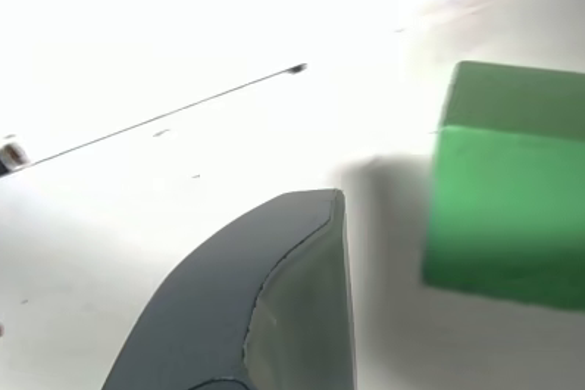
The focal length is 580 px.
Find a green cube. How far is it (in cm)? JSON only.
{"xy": [541, 187], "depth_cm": 10.8}
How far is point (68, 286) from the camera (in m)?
0.228
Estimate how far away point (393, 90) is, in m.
0.148
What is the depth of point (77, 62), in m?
0.168
